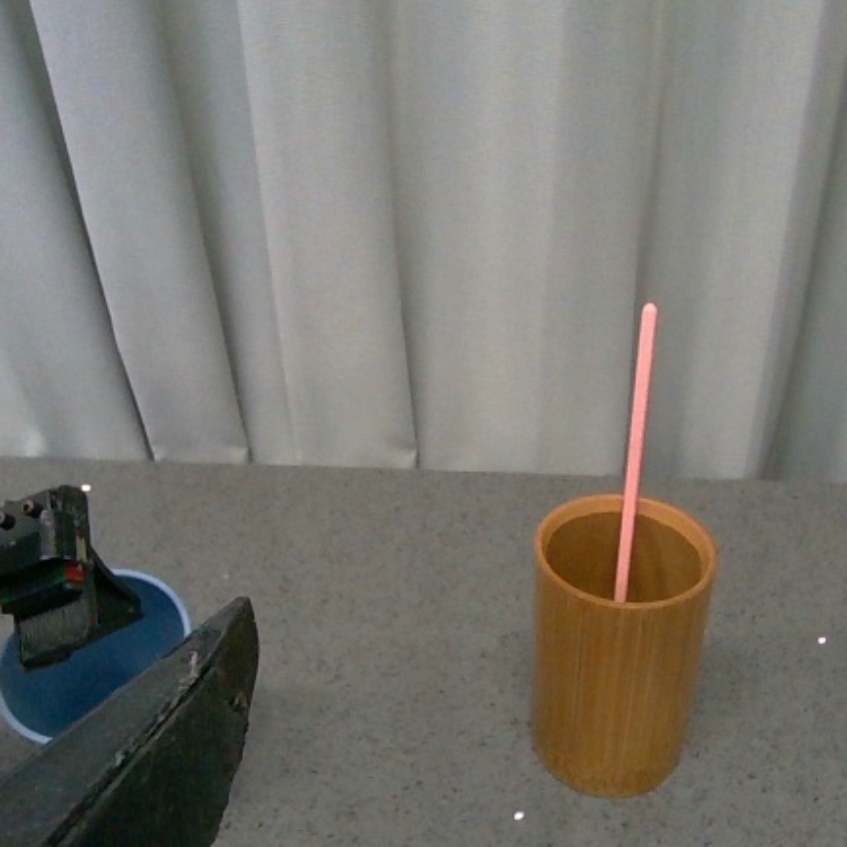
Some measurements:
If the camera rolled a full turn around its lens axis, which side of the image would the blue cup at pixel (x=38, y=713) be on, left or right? left
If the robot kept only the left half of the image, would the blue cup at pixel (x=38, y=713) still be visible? yes
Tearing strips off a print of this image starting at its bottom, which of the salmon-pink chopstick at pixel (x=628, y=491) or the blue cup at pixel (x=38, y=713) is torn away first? the blue cup
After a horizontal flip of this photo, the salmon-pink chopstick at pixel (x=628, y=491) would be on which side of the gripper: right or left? left
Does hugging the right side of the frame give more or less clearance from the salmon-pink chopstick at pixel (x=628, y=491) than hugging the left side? less
